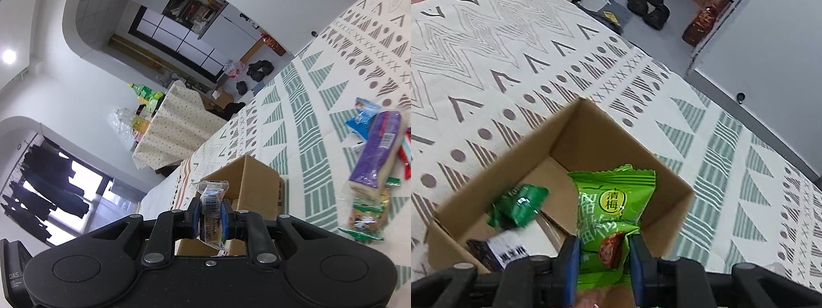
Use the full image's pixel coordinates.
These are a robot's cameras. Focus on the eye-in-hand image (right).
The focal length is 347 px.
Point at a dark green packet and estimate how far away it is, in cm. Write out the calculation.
Pixel: (519, 204)
Edge pixels: (506, 191), (530, 222)
Size in the image = sqrt((530 - 506)^2 + (222 - 191)^2) = 39 px
Physical size ≈ 3.5 cm
Distance from the camera = focal length * physical size / size in the image = 347 * 3.5 / 39 = 31.1 cm
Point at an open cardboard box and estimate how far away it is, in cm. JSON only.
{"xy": [640, 153], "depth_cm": 33.9}
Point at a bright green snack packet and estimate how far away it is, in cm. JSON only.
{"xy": [608, 208], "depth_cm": 15.0}
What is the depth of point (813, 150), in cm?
153.9
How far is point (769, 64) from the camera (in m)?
1.411
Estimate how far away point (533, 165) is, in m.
0.360
